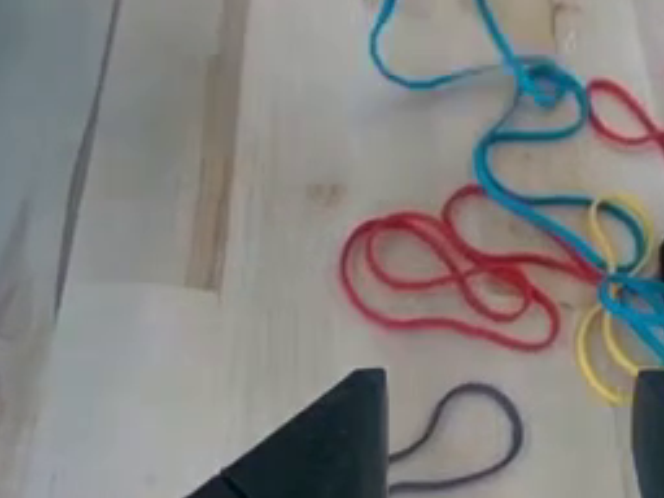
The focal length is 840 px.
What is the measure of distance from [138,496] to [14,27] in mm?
159

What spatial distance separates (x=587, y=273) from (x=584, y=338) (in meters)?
0.027

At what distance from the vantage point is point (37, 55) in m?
0.284

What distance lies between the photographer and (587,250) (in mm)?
299

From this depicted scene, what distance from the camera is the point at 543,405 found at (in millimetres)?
266

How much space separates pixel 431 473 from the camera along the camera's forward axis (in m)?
0.246

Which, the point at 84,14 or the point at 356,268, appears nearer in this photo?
the point at 356,268

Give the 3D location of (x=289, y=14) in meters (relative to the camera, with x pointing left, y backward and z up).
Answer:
(0.015, -0.323, 0.089)

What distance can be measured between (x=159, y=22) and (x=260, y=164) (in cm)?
6.6

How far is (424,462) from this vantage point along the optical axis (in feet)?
0.808

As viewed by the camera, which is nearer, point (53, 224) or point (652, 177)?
point (53, 224)

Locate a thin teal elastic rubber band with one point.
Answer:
(486,156)

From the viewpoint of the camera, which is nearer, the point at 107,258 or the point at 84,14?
the point at 107,258

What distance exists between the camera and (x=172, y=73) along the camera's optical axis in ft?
0.964

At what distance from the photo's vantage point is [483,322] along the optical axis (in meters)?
0.276

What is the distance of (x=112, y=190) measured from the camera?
0.266 metres

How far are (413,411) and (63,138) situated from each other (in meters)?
0.136

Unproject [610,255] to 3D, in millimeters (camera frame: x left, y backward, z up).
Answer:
(-103, -300, -2)
